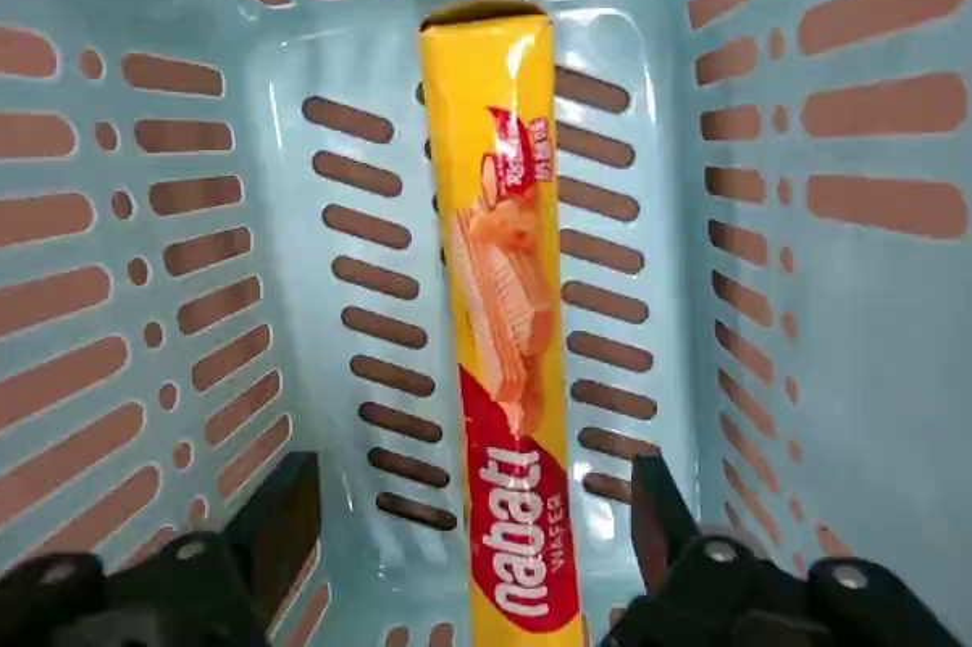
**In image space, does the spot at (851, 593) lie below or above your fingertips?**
Below

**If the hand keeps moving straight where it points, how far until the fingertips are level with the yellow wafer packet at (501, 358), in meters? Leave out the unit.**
0.010

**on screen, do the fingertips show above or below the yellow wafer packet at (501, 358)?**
Below

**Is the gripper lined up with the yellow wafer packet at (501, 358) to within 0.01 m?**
No

